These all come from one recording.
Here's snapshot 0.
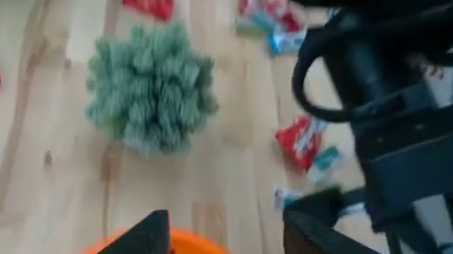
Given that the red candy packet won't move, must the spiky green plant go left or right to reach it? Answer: Right.
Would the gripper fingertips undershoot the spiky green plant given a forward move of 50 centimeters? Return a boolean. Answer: False
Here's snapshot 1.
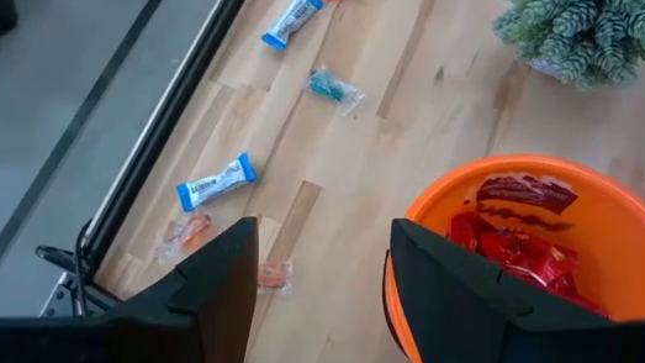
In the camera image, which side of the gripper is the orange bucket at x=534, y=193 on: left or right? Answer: Right.
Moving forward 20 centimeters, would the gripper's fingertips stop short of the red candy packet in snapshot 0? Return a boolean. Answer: True
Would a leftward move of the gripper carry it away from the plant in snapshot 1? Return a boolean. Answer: True
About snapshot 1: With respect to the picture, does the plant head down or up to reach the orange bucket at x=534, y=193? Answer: Down.
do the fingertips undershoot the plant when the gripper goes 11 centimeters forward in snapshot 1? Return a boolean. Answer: True
